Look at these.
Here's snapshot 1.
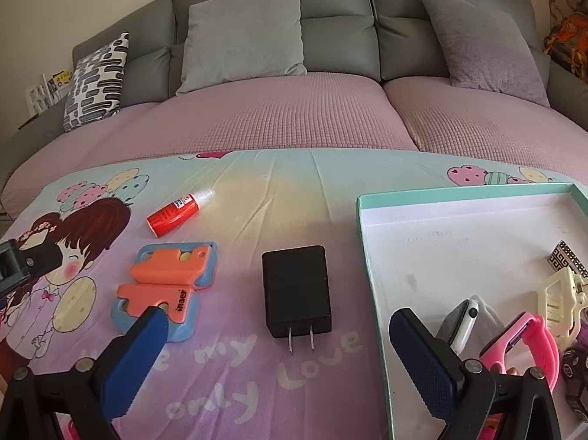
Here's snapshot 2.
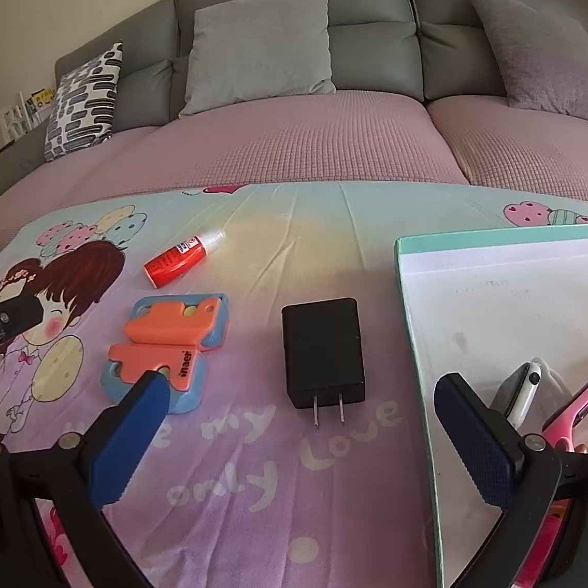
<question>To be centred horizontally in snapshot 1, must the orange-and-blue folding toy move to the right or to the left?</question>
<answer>right</answer>
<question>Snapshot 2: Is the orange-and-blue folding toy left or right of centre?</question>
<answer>left</answer>
